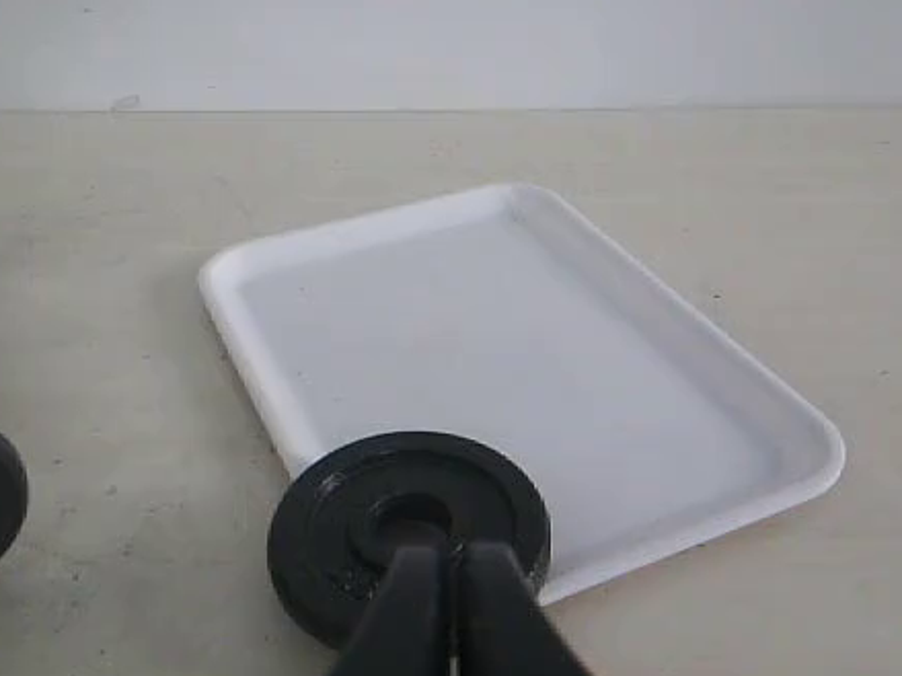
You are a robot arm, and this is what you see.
Which is closest to the gripper fingers — the tray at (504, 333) or the plate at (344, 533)? Answer: I'd say the plate.
